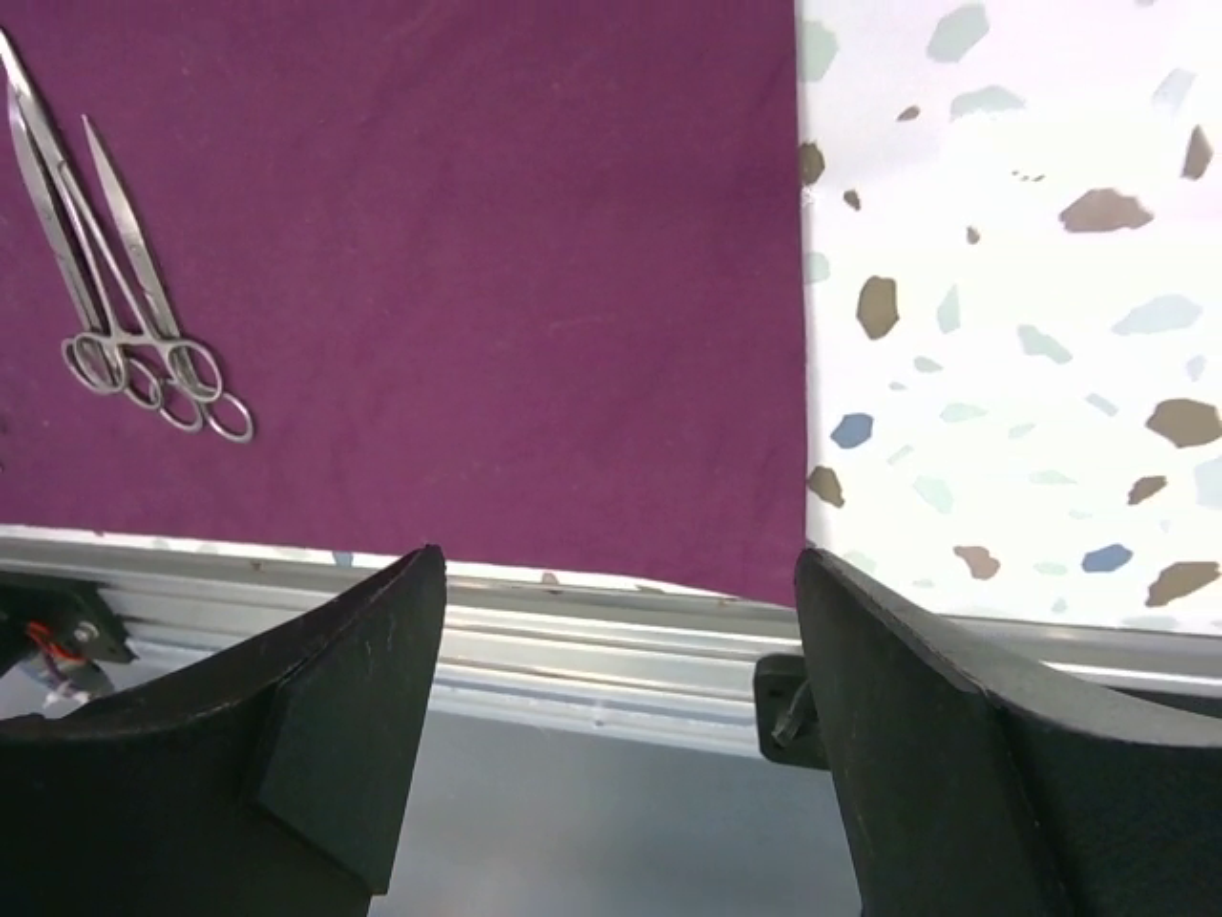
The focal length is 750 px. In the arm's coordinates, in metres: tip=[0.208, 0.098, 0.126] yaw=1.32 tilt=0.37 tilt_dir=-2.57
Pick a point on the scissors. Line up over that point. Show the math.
Scissors: at (104, 358)
Where the gripper would land: (721, 320)
Offset right in the picture ≈ -0.271 m
Offset up in the picture ≈ -0.052 m
Picture right, in the arm's axes = (cos(yaw), sin(yaw)) = (cos(1.32), sin(1.32)) = (0.248, 0.969)
Picture up, in the arm's axes = (-sin(yaw), cos(yaw)) = (-0.969, 0.248)
Move = offset right × picture right + offset up × picture up = -0.271 × (0.248, 0.969) + (-0.052) × (-0.969, 0.248) = (-0.017, -0.275) m
Target = tip + move = (0.208, 0.098) + (-0.017, -0.275) = (0.191, -0.177) m
Distance to move = √((-0.017)² + (-0.275)²) = 0.276 m
Lined up to begin with (within 0.02 m)? 0.276 ≥ 0.02, so no
